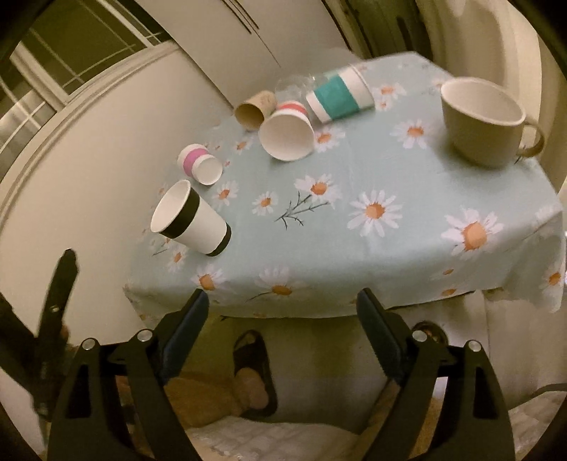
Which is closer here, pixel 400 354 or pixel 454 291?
pixel 400 354

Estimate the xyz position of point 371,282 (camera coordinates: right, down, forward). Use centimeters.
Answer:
(8.5, 4.4, 18.8)

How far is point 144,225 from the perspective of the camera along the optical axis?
0.52 meters

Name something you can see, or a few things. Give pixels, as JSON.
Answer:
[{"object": "clear glass", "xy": [296, 83]}]

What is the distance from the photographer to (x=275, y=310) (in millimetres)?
304

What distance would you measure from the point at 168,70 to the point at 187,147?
47.29 inches

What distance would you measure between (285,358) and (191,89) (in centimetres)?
161.9

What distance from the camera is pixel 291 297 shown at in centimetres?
24.2

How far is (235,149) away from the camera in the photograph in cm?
42.6

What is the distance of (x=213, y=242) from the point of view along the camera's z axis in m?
0.27

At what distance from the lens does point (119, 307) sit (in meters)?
0.62

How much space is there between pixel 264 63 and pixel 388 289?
163.6cm

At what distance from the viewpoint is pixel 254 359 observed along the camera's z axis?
22.12 inches

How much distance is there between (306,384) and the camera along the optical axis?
1.622ft

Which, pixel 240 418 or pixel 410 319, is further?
pixel 410 319

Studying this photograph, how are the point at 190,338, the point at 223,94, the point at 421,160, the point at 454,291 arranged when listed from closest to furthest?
the point at 190,338 < the point at 421,160 < the point at 454,291 < the point at 223,94

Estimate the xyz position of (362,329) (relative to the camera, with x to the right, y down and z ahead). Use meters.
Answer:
(0.214, 0.247, 0.503)

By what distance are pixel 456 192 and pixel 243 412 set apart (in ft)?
2.00
